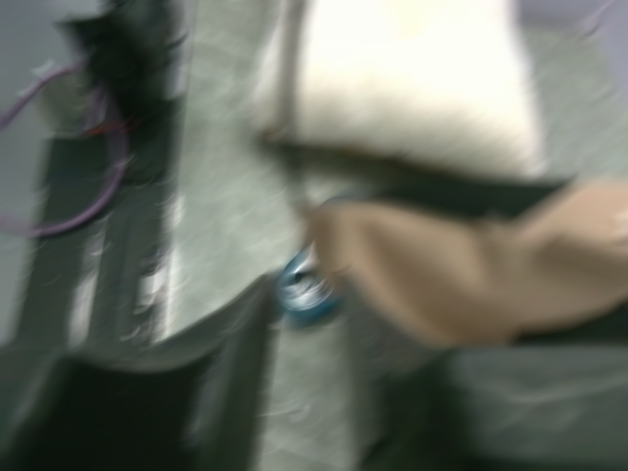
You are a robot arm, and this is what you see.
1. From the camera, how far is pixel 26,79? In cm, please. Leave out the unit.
43.0
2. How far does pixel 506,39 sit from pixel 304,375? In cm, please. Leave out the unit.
46.9
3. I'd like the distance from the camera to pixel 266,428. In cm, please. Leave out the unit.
35.3
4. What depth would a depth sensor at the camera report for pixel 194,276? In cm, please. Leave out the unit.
39.1
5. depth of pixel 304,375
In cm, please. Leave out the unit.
37.7
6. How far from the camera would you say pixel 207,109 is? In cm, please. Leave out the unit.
47.0
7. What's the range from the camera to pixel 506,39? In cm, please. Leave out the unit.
48.2
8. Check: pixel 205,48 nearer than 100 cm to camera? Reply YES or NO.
YES.
